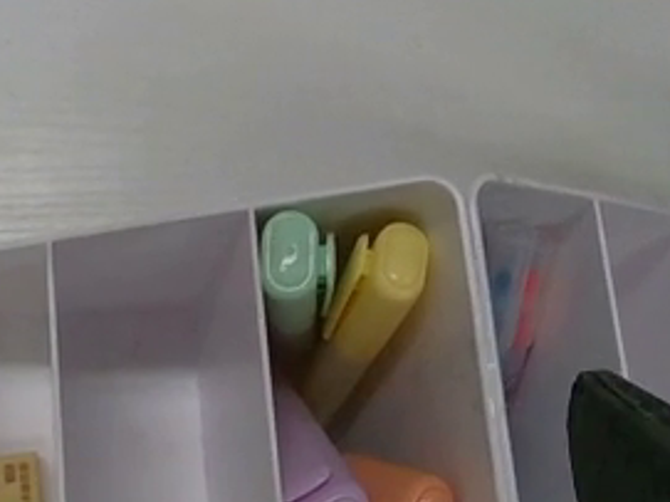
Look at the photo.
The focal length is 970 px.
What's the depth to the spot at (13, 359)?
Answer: 321 mm
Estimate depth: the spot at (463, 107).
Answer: 396 mm
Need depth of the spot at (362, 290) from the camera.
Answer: 247 mm
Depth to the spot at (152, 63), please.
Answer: 365 mm
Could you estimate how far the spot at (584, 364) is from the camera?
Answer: 273 mm
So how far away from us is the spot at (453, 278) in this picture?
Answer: 236 mm
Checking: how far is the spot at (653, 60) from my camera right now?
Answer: 428 mm
